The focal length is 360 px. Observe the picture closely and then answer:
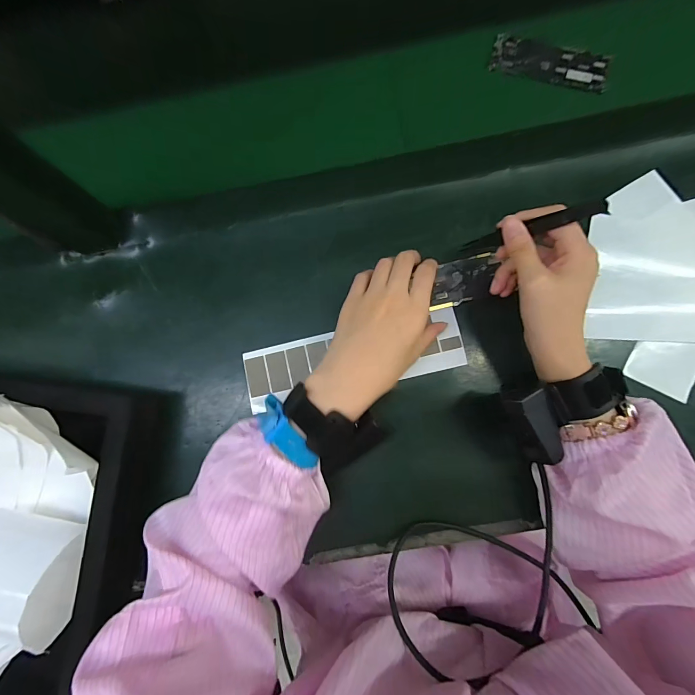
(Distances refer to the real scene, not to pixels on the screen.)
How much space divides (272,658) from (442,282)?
0.345 metres

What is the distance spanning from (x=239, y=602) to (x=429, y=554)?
0.231 m

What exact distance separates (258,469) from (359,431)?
0.091 m

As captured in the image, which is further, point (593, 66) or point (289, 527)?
point (593, 66)

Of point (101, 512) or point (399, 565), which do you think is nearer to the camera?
point (101, 512)

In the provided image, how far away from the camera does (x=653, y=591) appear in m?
0.279

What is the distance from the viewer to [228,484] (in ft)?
0.816

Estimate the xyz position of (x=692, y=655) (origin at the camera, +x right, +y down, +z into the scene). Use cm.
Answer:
(21.7, 19.4, 22.4)

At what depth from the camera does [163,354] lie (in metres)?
0.372

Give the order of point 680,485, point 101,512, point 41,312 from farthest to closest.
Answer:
point 41,312 → point 101,512 → point 680,485

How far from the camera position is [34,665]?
1.054ft

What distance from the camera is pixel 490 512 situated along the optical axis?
13.25 inches

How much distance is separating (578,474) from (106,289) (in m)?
0.481

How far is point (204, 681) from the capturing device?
215 mm

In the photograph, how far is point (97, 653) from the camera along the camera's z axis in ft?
0.738

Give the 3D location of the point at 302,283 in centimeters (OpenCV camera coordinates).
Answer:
(-4.7, -6.7, 37.4)

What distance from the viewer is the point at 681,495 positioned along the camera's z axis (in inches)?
10.29

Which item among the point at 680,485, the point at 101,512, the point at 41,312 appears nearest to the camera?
the point at 680,485

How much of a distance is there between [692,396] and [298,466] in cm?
36.7

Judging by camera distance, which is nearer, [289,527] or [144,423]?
[289,527]

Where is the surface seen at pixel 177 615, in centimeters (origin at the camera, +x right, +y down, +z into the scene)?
(-11.7, 18.4, 24.2)

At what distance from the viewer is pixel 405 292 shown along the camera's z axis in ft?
0.987

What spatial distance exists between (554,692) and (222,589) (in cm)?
21.3
